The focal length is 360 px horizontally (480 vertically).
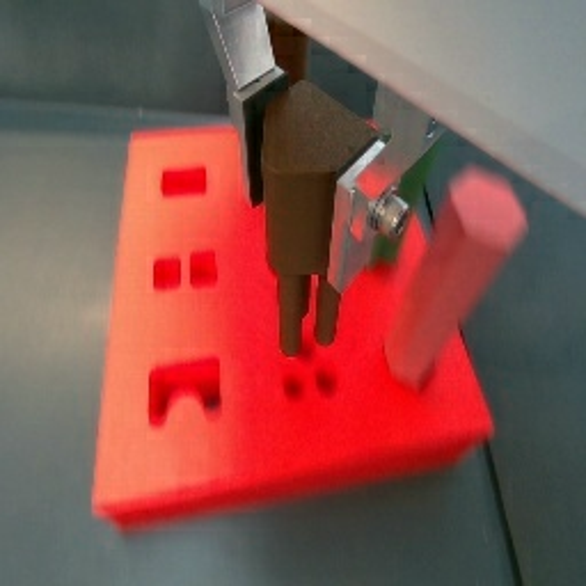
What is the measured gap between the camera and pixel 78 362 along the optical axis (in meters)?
0.265

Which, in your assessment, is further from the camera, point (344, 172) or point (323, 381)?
point (323, 381)

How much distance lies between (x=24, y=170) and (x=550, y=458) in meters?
0.475

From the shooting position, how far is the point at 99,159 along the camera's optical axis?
362 mm

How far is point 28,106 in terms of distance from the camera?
0.390m

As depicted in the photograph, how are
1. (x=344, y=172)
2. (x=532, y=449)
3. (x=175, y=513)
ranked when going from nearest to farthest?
(x=344, y=172), (x=175, y=513), (x=532, y=449)

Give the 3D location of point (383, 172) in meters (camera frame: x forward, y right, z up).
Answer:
(0.113, 0.031, 0.029)

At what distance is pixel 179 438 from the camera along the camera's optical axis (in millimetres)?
198

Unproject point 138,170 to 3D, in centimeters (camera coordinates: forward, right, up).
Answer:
(28.9, -12.0, 7.5)

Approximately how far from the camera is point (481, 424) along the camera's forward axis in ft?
0.705

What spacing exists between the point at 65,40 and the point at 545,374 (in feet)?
1.596

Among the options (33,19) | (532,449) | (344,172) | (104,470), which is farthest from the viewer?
(33,19)

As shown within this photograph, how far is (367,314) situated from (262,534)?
0.415ft

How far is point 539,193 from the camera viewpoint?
0.284m

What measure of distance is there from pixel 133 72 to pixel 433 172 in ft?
1.084

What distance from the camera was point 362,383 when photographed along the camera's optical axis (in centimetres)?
22.1

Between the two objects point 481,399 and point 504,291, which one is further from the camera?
point 504,291

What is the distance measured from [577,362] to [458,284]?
138 mm

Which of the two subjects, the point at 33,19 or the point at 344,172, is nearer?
the point at 344,172

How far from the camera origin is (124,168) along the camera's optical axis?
1.176ft

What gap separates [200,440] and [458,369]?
0.165 metres

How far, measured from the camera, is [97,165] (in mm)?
357

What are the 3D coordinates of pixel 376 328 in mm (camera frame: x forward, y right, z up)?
(240, 60, -18)
